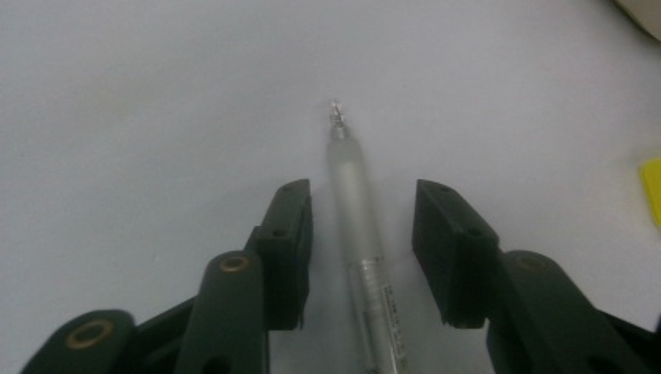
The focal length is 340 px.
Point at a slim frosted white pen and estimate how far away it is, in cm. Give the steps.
Location: (374, 307)
Edge pixels: (343, 241), (377, 235)
Span in the image = sqrt((377 - 343)^2 + (241 - 235)^2) = 35 px
True span: about 1.1 cm
Depth = focal length * true span / span in the image = 340 * 1.1 / 35 = 10.7 cm
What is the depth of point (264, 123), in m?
0.117
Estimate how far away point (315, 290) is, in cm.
10.4
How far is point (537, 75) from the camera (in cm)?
12.5
